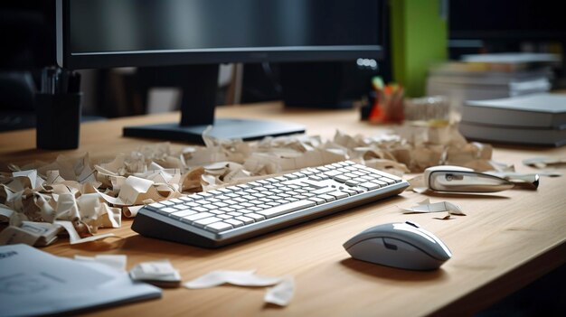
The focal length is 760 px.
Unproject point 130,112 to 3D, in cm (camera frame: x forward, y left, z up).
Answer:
(317, 64, 19)

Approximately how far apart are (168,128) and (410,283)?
0.84 metres

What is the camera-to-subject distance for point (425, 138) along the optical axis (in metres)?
1.28

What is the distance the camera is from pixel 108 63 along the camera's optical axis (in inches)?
44.4

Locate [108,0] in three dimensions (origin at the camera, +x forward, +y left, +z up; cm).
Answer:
(114, 26, 24)

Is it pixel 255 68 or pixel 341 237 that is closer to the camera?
pixel 341 237

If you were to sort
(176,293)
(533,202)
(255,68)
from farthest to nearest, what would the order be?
(255,68), (533,202), (176,293)

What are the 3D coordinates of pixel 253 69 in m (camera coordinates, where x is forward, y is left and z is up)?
(2.21, 0.09, 0.26)

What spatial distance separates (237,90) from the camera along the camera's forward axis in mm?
2158

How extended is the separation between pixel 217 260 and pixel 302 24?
87 cm

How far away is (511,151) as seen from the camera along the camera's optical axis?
4.42 feet

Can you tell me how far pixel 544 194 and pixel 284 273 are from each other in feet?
1.55

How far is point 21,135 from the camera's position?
1.44 meters

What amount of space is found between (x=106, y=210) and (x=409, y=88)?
4.62ft

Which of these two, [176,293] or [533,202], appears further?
[533,202]

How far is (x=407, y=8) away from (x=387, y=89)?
0.41m

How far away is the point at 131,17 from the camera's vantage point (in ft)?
3.84

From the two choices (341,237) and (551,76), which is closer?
(341,237)

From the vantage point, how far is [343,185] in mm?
915

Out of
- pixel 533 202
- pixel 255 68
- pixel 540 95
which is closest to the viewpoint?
pixel 533 202

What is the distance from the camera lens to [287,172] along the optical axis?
105cm

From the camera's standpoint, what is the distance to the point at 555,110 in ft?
4.61

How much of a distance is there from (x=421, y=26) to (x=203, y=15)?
0.99 meters
